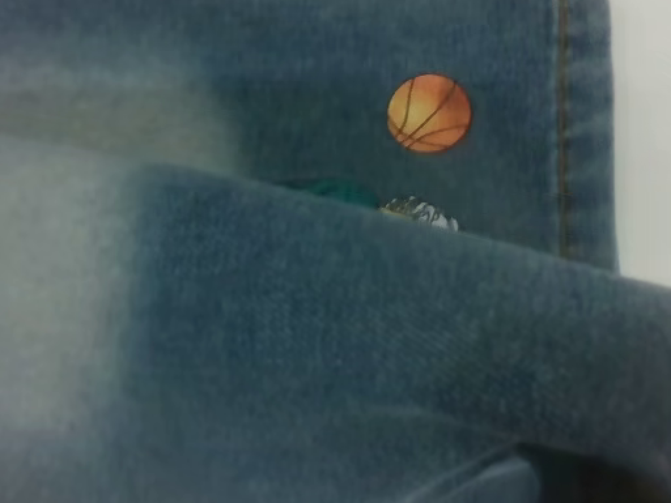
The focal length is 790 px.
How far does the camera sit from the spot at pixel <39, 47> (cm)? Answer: 29.9
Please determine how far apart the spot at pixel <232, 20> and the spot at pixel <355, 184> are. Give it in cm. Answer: 8.0
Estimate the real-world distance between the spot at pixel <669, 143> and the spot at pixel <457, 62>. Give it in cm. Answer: 7.5
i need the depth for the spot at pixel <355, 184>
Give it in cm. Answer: 27.2
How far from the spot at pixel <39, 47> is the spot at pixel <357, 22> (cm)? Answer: 11.9
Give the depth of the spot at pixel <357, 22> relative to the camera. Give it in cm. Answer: 28.9
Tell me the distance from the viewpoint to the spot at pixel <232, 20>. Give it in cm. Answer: 29.5
